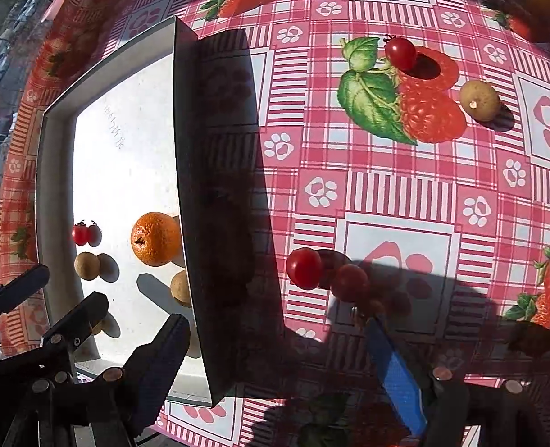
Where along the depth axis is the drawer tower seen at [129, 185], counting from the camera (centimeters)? I can't find the drawer tower in this picture.
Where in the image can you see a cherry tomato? [304, 268]
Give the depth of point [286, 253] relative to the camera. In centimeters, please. Roughly 16.9 cm.
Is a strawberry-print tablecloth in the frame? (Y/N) Y
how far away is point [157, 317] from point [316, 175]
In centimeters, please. Around 15.8 cm, point to point.
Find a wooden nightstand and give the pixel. I can't find the wooden nightstand in this picture.
